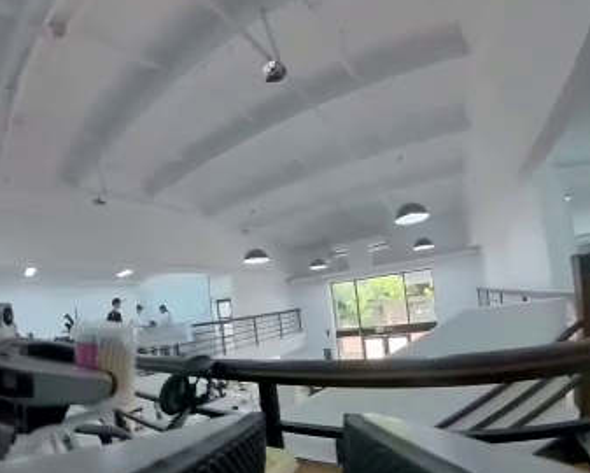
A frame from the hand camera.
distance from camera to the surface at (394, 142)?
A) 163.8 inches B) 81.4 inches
A
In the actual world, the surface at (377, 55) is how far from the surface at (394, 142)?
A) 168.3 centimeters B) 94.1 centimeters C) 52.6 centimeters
A
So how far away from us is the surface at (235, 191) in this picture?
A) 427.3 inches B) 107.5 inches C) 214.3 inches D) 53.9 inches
C
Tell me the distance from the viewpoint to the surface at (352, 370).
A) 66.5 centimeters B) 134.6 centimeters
A
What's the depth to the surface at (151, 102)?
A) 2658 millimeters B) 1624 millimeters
A
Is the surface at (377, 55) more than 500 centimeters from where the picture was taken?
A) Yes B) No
B
